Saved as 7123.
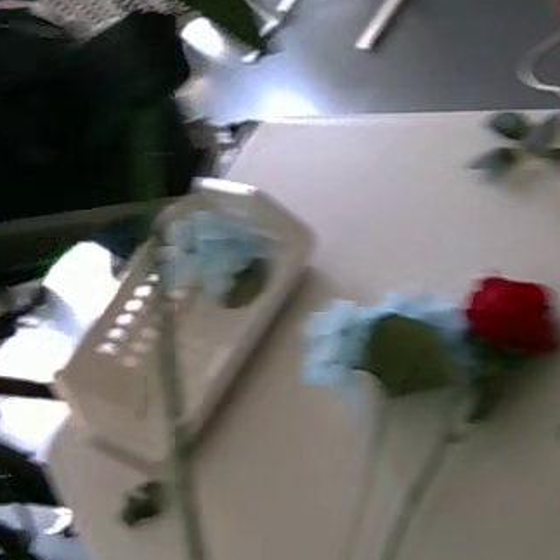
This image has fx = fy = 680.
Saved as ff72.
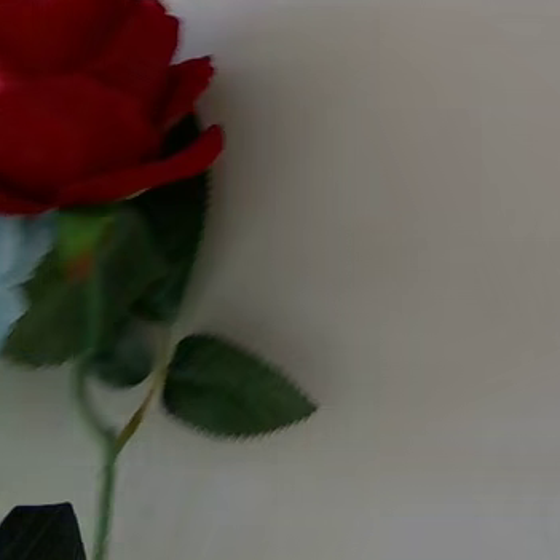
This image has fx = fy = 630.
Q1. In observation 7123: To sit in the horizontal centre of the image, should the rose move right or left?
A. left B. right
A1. A

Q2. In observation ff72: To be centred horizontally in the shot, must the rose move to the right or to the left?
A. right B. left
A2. A

